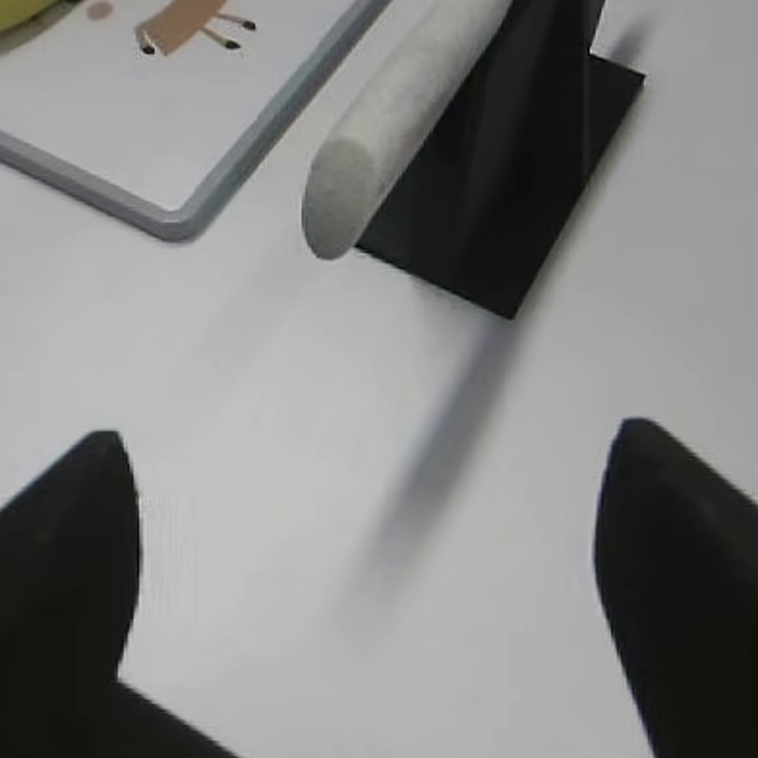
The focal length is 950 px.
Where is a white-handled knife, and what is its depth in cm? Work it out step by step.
Location: (412, 72)
Edge pixels: (383, 62), (447, 105)
Apparent span = √((447 - 383)² + (105 - 62)²) = 77 px
Physical span ≈ 2.1 cm
Depth = focal length · physical span / apparent span = 950 · 2.1 / 77 = 25.9 cm
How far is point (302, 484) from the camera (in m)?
0.345
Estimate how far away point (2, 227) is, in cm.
39.7
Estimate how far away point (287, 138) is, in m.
0.434
